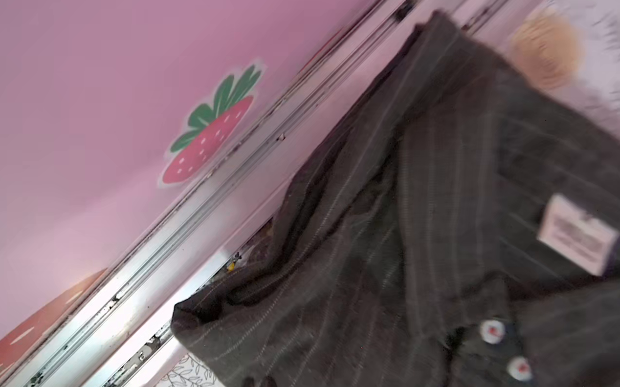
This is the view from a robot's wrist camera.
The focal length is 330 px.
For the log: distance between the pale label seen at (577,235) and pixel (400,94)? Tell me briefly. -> 10 centimetres or so.
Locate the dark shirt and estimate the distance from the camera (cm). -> (464,279), 16 centimetres
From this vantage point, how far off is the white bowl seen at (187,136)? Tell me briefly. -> I can't spot any white bowl.
